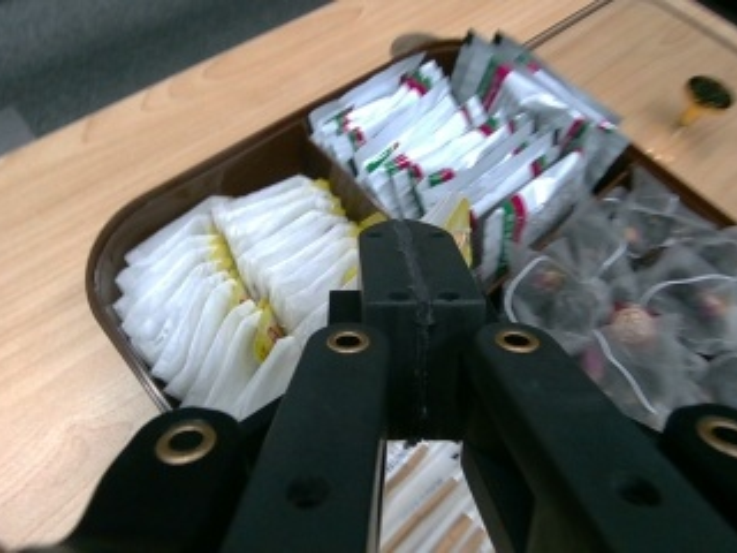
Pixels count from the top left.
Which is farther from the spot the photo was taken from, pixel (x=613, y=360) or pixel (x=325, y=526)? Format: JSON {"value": "pixel (x=613, y=360)"}
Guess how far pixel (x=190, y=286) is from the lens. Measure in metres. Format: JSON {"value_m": 0.221}
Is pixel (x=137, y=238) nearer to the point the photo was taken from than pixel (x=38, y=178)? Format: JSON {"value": true}
